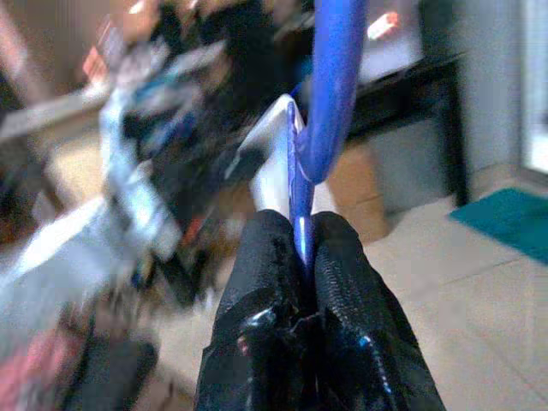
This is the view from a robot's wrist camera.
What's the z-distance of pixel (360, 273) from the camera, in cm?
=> 6.8
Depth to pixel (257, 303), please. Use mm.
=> 60
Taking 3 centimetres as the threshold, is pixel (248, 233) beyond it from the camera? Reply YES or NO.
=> YES.
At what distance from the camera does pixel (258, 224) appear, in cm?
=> 8.2
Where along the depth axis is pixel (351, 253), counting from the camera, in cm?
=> 7.3
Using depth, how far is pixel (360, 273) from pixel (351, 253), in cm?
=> 0.6
